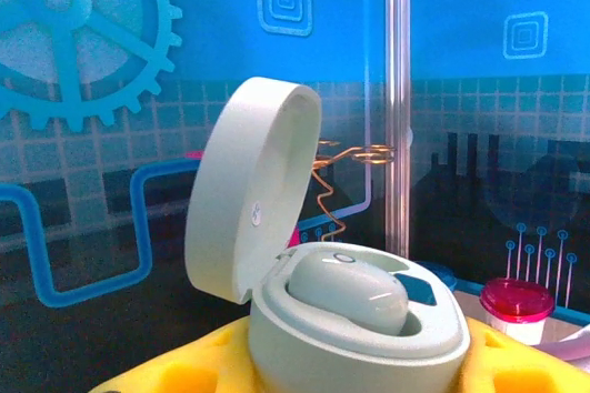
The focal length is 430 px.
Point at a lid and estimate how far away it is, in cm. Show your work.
Position in the image: (513, 301)
Edge pixels: (480, 300), (553, 300)
Span in pixels = 553 - 480 = 73 px
True span ~ 9.7 cm
Distance from the camera = focal length * true span / span in pixels = 430 * 9.7 / 73 = 57.1 cm
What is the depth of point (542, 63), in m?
0.731
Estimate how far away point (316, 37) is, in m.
0.751
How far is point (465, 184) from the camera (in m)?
0.866
